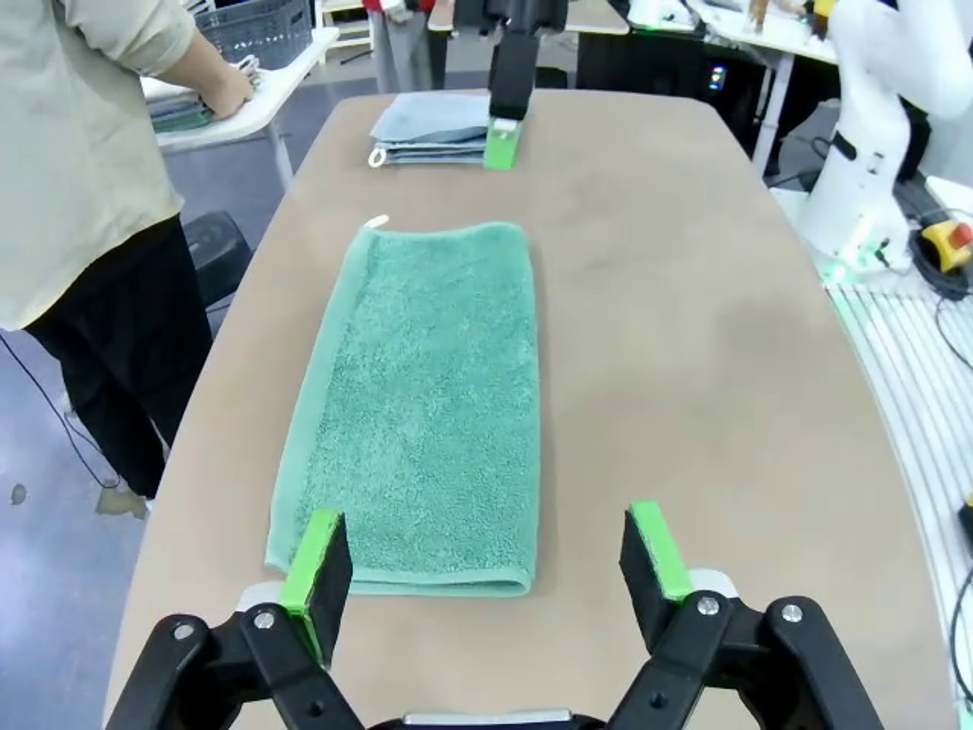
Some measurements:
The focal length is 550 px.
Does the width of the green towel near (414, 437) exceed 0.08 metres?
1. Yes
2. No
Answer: 1
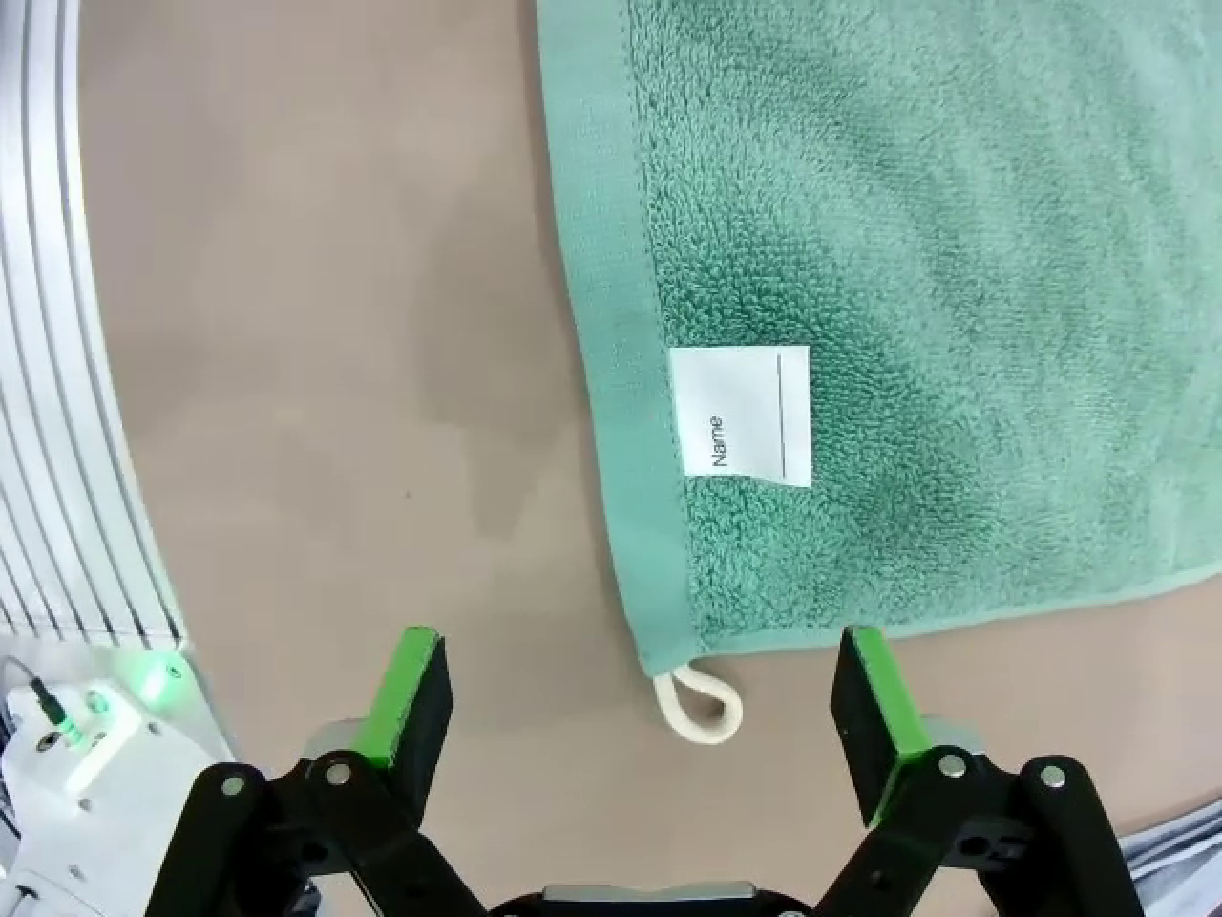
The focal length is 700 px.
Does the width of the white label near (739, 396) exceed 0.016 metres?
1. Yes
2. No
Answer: 1
